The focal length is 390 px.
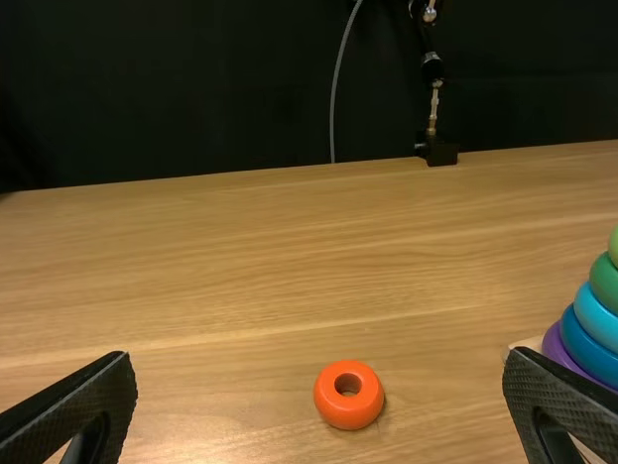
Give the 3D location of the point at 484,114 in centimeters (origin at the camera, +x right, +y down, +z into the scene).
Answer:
(34.3, -23.0, 74.9)

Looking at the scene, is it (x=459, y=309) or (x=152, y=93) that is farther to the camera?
(x=152, y=93)

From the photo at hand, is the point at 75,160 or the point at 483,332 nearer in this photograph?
the point at 483,332

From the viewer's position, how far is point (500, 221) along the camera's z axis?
0.44 meters

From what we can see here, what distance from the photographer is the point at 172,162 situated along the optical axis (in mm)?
700

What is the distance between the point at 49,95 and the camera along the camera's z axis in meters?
0.63

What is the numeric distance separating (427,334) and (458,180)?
31.0 cm

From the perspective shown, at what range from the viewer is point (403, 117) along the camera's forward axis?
0.70 m

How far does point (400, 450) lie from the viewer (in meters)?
0.22

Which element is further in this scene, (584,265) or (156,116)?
(156,116)

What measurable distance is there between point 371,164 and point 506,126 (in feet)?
1.15

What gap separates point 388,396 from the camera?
9.92 inches

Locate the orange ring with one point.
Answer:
[350, 411]

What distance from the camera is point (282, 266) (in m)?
0.39

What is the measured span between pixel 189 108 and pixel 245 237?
0.34 meters

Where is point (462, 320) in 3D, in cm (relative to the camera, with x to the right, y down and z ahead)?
(12.2, 7.1, 30.6)

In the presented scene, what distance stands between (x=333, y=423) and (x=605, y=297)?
16.2 centimetres

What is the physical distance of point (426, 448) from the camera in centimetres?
22.0
